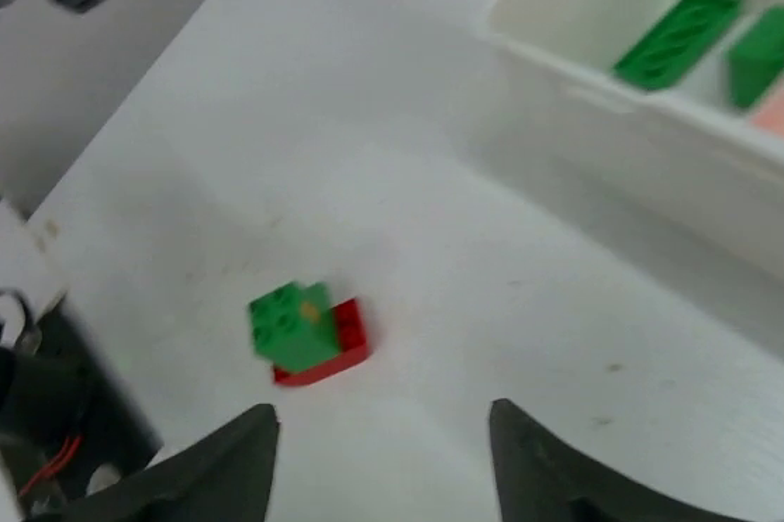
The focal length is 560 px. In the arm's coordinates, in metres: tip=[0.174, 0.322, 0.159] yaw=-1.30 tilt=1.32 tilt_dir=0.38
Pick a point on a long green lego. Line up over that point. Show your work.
Long green lego: pixel (783, 31)
Spot straight below the gripper: (509, 491)
Error right in the picture ~ 0.154 m
Error up in the picture ~ 0.189 m
Picture right, in the arm's axes = (cos(yaw), sin(yaw)) = (cos(-1.30), sin(-1.30)) = (0.267, -0.964)
Picture up, in the arm's axes = (-sin(yaw), cos(yaw)) = (0.964, 0.267)
Move = error right * picture right + error up * picture up = 0.154 * (0.267, -0.964) + 0.189 * (0.964, 0.267) = (0.223, -0.098) m
Target = tip + move = (0.174, 0.322) + (0.223, -0.098) = (0.397, 0.224) m
Distance to move = sqrt(0.223**2 + (-0.098)**2) = 0.244 m
Lined up before moving (within 0.02 m)? 0.244 >= 0.02, so no
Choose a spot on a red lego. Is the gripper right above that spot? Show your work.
Red lego: pixel (351, 329)
Spot straight below the gripper: (509, 491)
Error right in the picture ~ -0.077 m
Error up in the picture ~ 0.091 m
Picture right, in the arm's axes = (cos(yaw), sin(yaw)) = (cos(-1.30), sin(-1.30)) = (0.267, -0.964)
Picture up, in the arm's axes = (-sin(yaw), cos(yaw)) = (0.964, 0.267)
Move = error right * picture right + error up * picture up = -0.077 * (0.267, -0.964) + 0.091 * (0.964, 0.267) = (0.067, 0.099) m
Target = tip + move = (0.174, 0.322) + (0.067, 0.099) = (0.241, 0.421) m
Distance to move = sqrt(0.067**2 + 0.099**2) = 0.120 m
Lined up (within 0.02 m)? 0.120 >= 0.02, so no
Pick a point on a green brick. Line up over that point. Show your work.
Green brick: pixel (294, 331)
Spot straight below the gripper: (509, 491)
Error right in the picture ~ -0.087 m
Error up in the picture ~ 0.075 m
Picture right, in the arm's axes = (cos(yaw), sin(yaw)) = (cos(-1.30), sin(-1.30)) = (0.267, -0.964)
Picture up, in the arm's axes = (-sin(yaw), cos(yaw)) = (0.964, 0.267)
Move = error right * picture right + error up * picture up = -0.087 * (0.267, -0.964) + 0.075 * (0.964, 0.267) = (0.049, 0.104) m
Target = tip + move = (0.174, 0.322) + (0.049, 0.104) = (0.223, 0.426) m
Distance to move = sqrt(0.049**2 + 0.104**2) = 0.115 m
Lined up before moving (within 0.02 m)? 0.115 >= 0.02, so no
